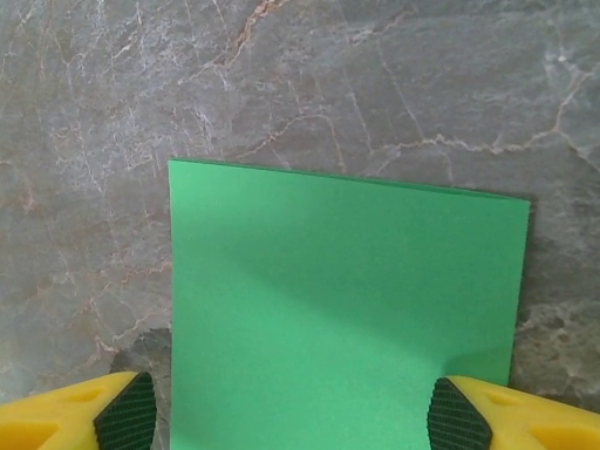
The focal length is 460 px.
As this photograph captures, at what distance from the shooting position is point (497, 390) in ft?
0.265

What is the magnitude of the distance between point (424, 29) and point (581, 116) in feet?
0.103

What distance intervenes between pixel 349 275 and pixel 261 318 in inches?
1.19

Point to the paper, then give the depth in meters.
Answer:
(347, 319), 0.103 meters

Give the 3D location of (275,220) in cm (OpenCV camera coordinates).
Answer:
(-0.6, -0.1, 11.1)

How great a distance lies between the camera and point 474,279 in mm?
86

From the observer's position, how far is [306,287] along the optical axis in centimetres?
10.9

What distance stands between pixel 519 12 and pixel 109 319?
0.153 metres

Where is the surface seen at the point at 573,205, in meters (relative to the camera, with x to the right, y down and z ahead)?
(0.045, -0.003, 0.075)

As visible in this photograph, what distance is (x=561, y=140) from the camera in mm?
75

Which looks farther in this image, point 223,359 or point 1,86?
point 1,86

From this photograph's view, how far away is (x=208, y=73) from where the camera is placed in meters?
0.118

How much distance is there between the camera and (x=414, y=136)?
0.293 ft

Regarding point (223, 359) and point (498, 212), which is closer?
point (498, 212)

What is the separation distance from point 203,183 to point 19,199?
0.115m

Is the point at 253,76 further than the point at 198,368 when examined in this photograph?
No

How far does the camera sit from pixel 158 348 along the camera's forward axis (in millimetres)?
149

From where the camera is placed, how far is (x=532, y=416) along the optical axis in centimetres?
7.1
